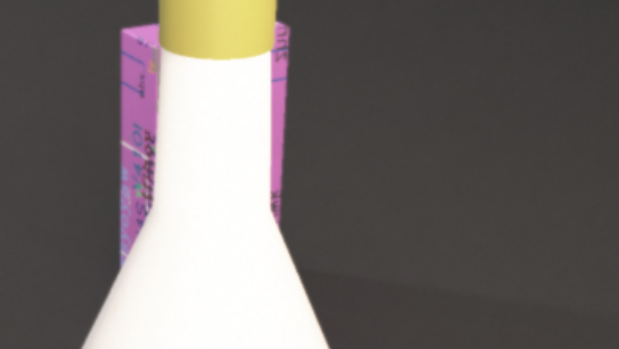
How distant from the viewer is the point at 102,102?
115.3 centimetres

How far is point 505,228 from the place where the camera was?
3.147ft

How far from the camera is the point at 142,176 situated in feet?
2.60

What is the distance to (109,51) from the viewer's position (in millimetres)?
1284

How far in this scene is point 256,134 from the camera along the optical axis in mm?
358

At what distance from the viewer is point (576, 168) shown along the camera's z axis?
3.515ft

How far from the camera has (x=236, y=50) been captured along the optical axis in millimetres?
345
